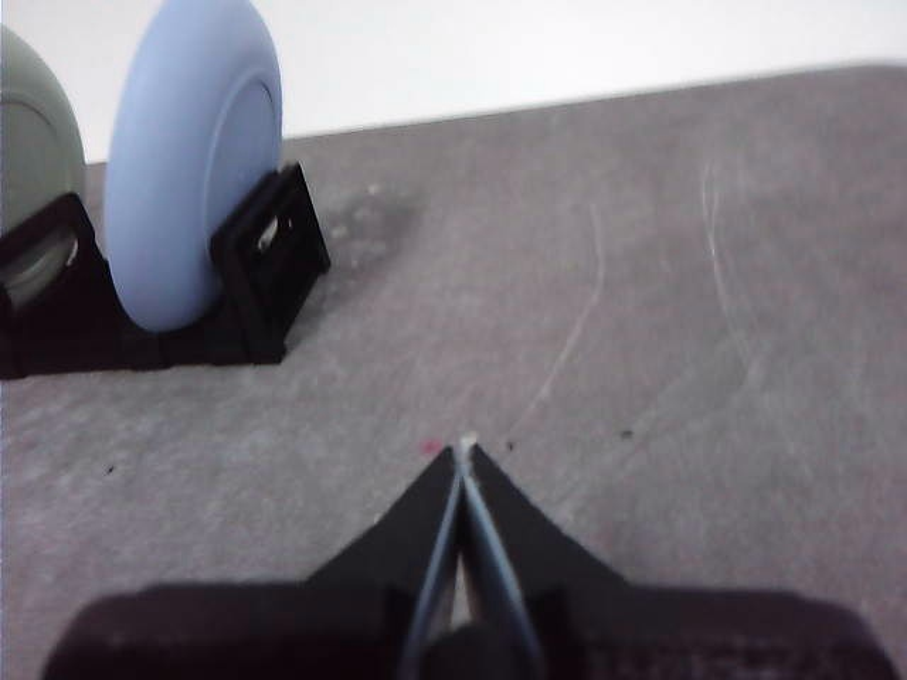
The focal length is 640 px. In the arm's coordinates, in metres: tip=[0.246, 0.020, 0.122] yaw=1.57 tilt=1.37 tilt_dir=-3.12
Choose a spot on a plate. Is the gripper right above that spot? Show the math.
Plate: at (196, 133)
Spot straight below the gripper: below the image
Offset right in the image ~ -0.124 m
Offset up in the image ~ 0.206 m
Image right, in the arm's axes = (cos(yaw), sin(yaw)) = (cos(1.57), sin(1.57)) = (0.001, 1.000)
Image up, in the arm's axes = (-sin(yaw), cos(yaw)) = (-1.000, 0.001)
Move = offset right * image right + offset up * image up = -0.124 * (0.001, 1.000) + 0.206 * (-1.000, 0.001) = (-0.206, -0.124) m
New position = tip + move = (0.246, 0.020) + (-0.206, -0.124) = (0.040, -0.104) m
Length of the move = sqrt((-0.206)**2 + (-0.124)**2) = 0.240 m
Lined up (within 0.02 m)? 0.240 >= 0.02, so no
